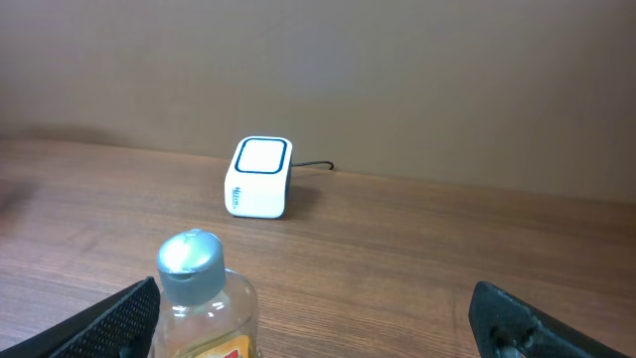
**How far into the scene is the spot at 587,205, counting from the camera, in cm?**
roughly 54.2cm

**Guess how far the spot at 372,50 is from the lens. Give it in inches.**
roughly 21.3in

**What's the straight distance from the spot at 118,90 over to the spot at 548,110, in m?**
roughly 0.823m

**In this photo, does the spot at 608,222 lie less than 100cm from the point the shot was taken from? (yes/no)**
yes

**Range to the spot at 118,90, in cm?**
roughly 68.8cm

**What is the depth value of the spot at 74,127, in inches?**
roughly 29.9in

